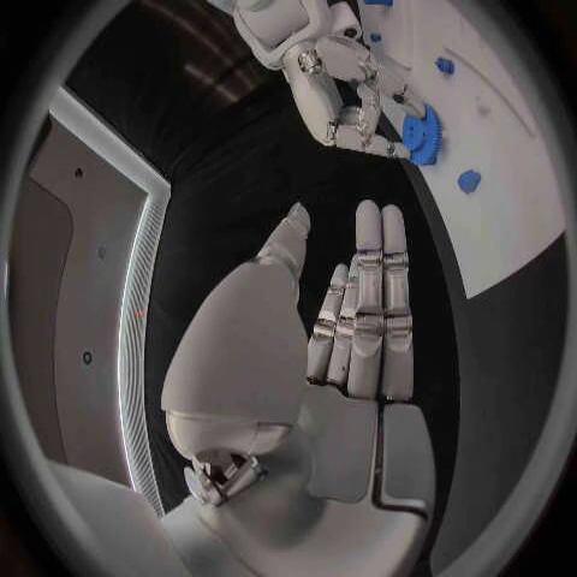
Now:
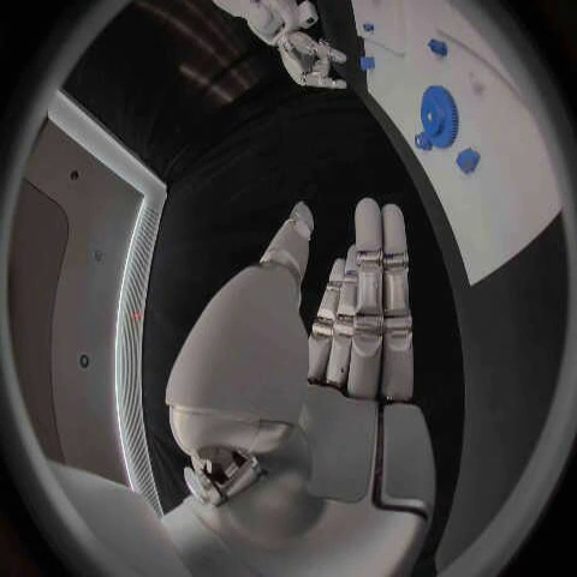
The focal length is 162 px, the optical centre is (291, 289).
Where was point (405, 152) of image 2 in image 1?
[408, 162]
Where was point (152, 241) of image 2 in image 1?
[155, 239]
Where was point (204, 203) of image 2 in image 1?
[208, 203]
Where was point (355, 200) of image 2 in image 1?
[356, 202]
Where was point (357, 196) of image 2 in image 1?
[358, 198]
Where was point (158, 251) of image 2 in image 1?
[161, 249]
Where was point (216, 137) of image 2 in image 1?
[221, 137]
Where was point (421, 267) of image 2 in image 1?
[421, 277]
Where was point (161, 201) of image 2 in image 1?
[165, 200]
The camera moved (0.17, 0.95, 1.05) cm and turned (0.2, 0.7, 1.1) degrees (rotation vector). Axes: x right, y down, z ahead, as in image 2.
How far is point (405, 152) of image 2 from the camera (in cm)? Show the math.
Match in image 1: (408, 162)
Lens distortion: too large to triangulate
Estimated depth ≈ 20.5 cm
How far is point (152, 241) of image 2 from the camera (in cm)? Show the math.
Match in image 1: (155, 239)
Lens distortion: too large to triangulate
Estimated depth ≈ 107.0 cm
